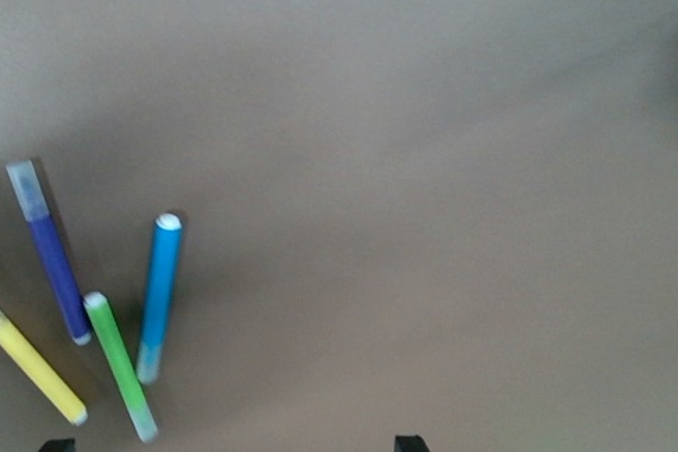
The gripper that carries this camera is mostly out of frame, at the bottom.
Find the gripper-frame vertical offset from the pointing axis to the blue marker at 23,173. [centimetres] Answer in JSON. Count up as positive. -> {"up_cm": 8.8}
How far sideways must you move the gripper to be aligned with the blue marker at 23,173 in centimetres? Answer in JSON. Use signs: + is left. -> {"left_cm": 14.0}
